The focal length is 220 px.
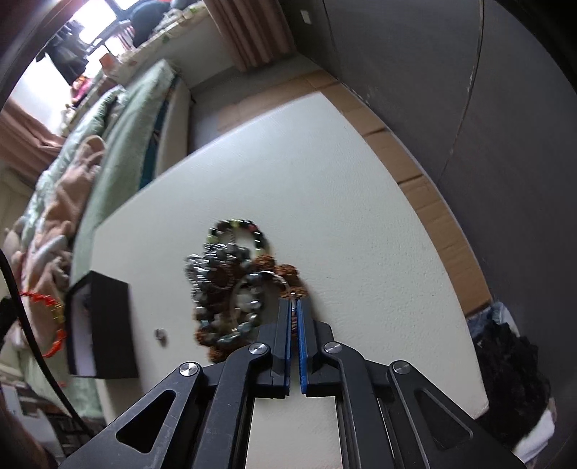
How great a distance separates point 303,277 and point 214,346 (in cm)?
8.3

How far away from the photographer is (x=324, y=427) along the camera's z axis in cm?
11.6

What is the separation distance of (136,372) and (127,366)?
13 mm

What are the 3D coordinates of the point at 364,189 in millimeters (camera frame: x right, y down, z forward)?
(58, -47, 166)

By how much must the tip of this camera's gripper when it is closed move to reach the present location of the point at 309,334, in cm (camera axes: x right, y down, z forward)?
(0.7, -0.1, -4.2)

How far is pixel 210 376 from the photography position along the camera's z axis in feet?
0.217

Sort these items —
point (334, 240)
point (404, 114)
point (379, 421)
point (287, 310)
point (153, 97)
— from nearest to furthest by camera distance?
1. point (379, 421)
2. point (287, 310)
3. point (334, 240)
4. point (404, 114)
5. point (153, 97)

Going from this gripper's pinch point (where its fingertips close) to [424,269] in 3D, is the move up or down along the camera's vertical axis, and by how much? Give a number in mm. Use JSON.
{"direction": "up", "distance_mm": 22}

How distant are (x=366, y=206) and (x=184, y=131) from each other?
106.7 centimetres

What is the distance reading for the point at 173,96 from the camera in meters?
0.856

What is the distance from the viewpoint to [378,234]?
0.498ft

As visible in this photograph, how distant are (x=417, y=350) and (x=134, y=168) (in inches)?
26.73

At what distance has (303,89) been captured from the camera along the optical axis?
940 mm

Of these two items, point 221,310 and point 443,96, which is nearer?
point 221,310

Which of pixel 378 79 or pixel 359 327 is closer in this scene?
pixel 359 327

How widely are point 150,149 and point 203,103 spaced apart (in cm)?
88.8

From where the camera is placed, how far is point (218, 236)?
0.196 metres

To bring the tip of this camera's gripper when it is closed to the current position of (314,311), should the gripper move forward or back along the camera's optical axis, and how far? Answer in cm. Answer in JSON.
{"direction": "forward", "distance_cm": 2.0}

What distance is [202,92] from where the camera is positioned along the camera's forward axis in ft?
4.115

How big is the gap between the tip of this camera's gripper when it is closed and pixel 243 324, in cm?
4.0

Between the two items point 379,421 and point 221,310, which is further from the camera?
point 221,310

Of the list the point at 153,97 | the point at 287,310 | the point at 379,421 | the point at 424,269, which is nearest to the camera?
the point at 379,421

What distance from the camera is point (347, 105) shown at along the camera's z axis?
811mm

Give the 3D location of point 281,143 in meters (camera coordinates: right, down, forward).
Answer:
(-0.010, -0.109, 0.211)

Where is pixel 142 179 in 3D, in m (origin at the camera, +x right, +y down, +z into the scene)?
(-0.416, -0.193, 0.500)

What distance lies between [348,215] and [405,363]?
0.391 ft

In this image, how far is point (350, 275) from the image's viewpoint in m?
0.149
